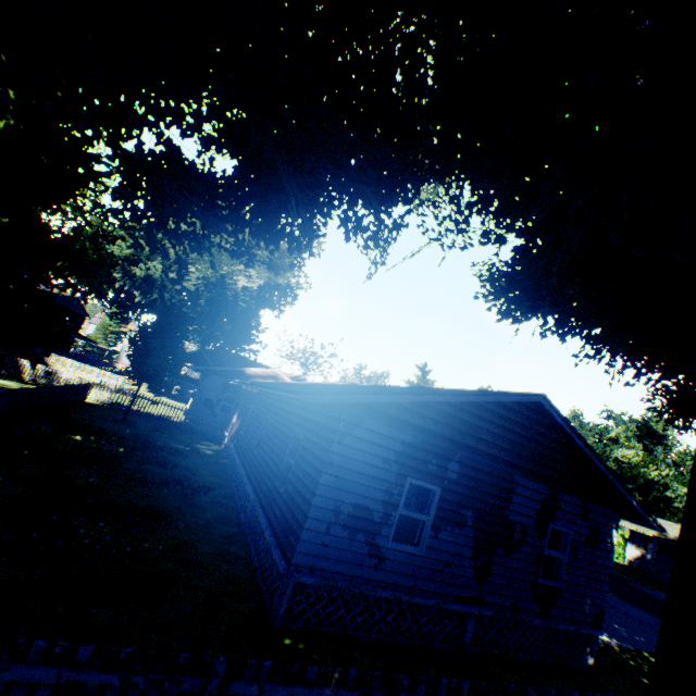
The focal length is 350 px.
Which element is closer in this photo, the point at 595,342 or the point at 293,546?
the point at 293,546

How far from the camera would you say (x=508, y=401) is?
31.8 ft

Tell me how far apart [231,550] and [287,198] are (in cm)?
966

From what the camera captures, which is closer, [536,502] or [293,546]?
[293,546]

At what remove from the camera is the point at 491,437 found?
9344 millimetres

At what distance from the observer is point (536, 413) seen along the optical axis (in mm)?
10062

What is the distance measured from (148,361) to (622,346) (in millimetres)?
24906

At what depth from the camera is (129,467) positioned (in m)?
13.4

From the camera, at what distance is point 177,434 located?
76.4 ft

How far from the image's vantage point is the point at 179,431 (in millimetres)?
24781

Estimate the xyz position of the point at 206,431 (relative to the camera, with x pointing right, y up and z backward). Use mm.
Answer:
(-11852, -6948, -29062)

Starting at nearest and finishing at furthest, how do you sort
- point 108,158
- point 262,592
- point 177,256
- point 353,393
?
1. point 177,256
2. point 353,393
3. point 262,592
4. point 108,158

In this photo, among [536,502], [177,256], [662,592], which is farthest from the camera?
[662,592]

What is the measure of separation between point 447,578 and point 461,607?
0.77m

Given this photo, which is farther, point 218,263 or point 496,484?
point 218,263

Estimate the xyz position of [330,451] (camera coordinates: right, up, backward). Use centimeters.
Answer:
(-39, -227, -761)

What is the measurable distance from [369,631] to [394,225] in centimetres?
888

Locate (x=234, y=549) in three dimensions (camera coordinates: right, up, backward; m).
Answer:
(-3.16, -5.61, -9.68)

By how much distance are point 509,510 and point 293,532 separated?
5.85 m

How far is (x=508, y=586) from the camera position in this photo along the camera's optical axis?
920 centimetres

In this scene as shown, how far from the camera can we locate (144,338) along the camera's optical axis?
1973 centimetres

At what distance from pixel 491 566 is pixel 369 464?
4.54 m

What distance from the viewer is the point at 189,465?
54.4 ft
